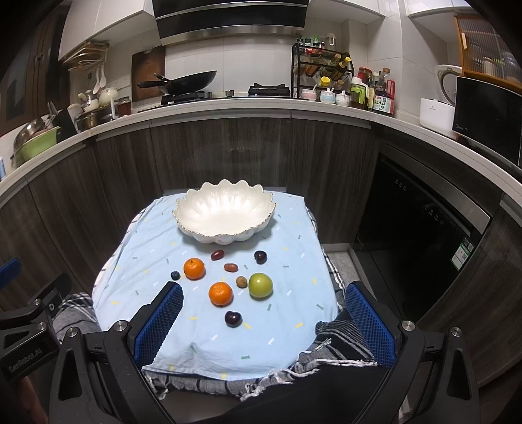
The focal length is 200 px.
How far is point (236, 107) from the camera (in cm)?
65.9
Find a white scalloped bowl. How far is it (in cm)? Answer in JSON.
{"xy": [227, 212], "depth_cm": 62.5}
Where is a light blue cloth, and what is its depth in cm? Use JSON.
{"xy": [278, 327], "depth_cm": 32.5}
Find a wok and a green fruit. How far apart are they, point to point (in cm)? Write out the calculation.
Wok: pixel (192, 83), depth ≈ 77.1 cm
Green fruit: pixel (260, 283), depth ≈ 36.4 cm
Gap across the image ≈ 87.8 cm
Depth gap = 77.1 - 36.4 = 40.7 cm
Straight-line distance = sqrt(gap across the image^2 + depth gap^2) = sqrt(87.8^2 + 40.7^2) = 96.8 cm
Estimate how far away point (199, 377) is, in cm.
27.3
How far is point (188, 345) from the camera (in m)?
0.28
